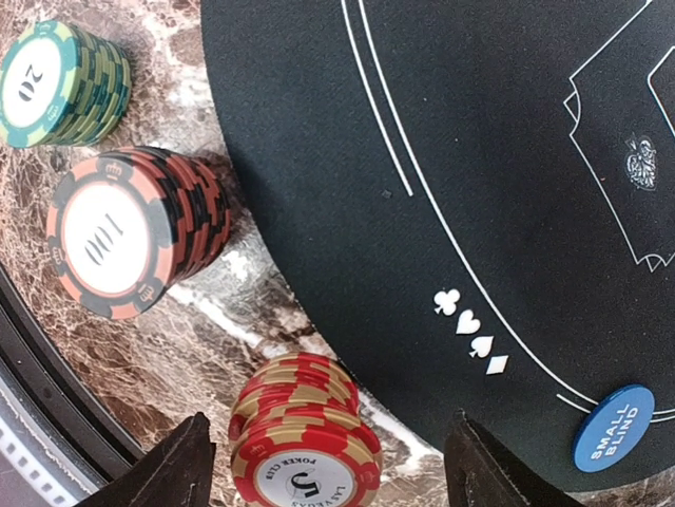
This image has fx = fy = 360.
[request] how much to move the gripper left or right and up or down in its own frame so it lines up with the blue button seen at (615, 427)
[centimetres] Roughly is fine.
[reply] 13 cm right; 3 cm down.
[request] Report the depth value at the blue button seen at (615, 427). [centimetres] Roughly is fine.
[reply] 11 cm.
